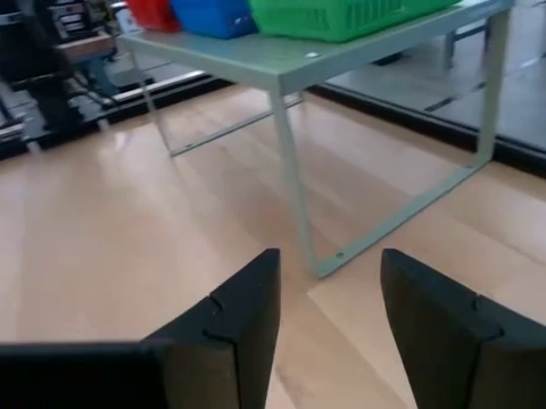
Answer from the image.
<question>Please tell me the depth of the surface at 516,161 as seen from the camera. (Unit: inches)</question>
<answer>13 in</answer>
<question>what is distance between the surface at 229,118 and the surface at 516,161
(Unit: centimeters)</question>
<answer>40 cm</answer>
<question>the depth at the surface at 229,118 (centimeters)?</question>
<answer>58 cm</answer>
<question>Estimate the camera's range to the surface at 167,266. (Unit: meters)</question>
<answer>0.32 m</answer>
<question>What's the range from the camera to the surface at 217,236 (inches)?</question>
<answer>13 in</answer>
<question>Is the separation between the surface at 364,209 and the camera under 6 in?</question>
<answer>no</answer>
